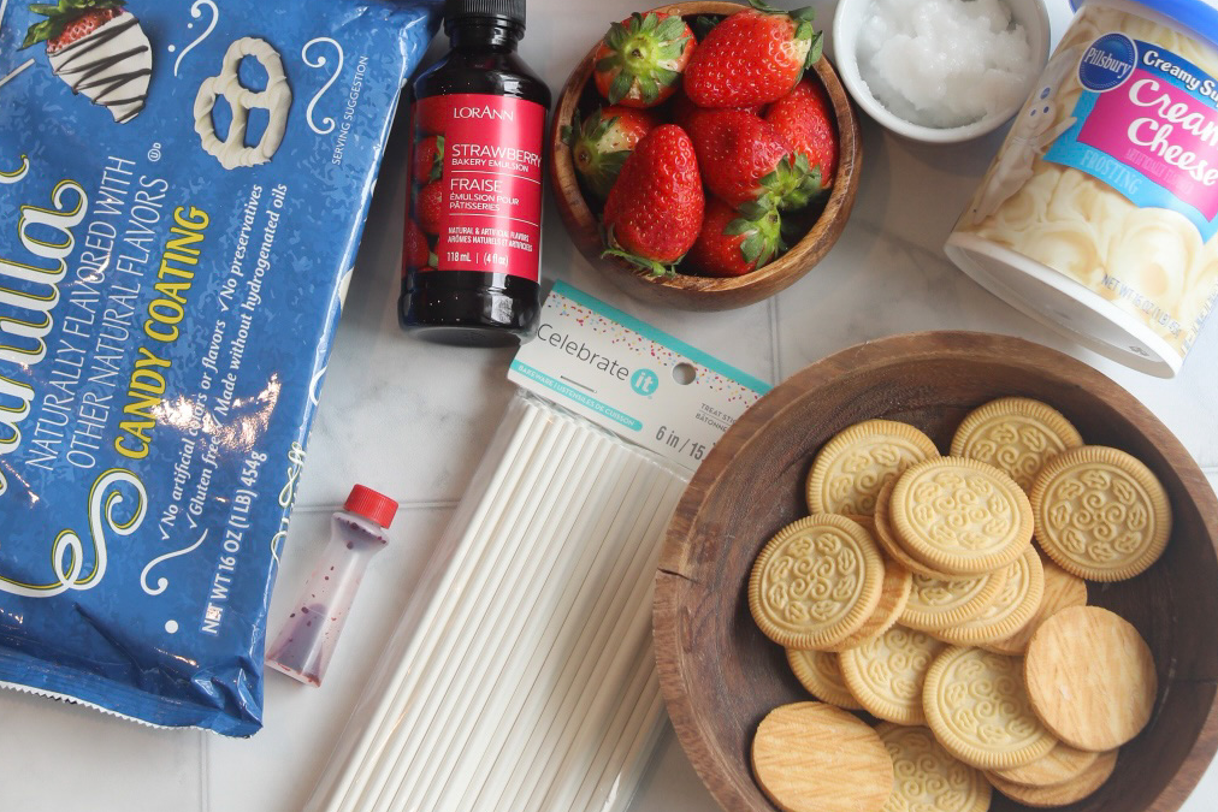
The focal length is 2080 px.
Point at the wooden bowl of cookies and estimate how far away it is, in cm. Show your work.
Position in the image: (763, 680)
Edge pixels: (684, 498), (1211, 753)
Size in the image = sqrt((1211 - 684)**2 + (753 - 498)**2) = 585 px
Real size ~ 17.0 cm
Depth = focal length * real size / size in the image = 2080 * 17.0 / 585 = 60.4 cm
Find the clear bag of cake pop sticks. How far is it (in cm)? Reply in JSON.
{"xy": [533, 638], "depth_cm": 65.9}
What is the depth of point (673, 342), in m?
0.674
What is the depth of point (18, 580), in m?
0.649
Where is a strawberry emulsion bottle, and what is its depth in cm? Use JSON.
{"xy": [476, 178], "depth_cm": 64.0}
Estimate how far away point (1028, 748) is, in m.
0.605
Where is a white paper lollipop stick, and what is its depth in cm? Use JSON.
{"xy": [496, 645], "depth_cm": 66.0}
